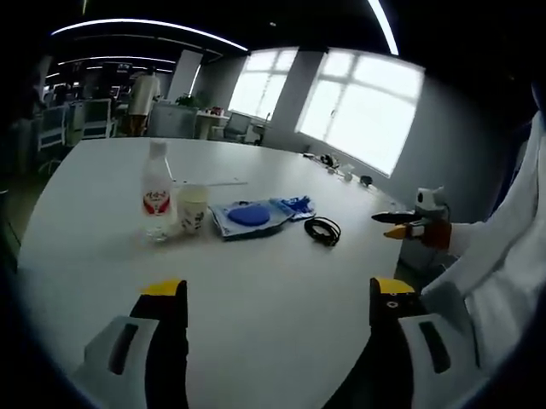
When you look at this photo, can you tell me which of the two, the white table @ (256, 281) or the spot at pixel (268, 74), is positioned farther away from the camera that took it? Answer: The spot at pixel (268, 74).
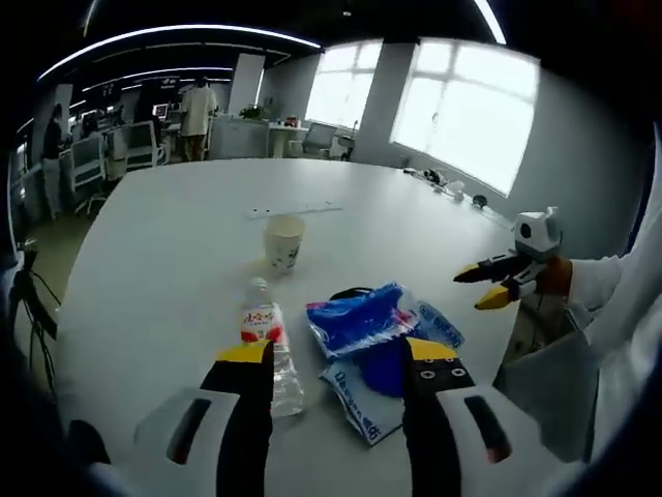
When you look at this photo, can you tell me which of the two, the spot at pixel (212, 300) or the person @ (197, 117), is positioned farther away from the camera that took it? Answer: The person @ (197, 117).
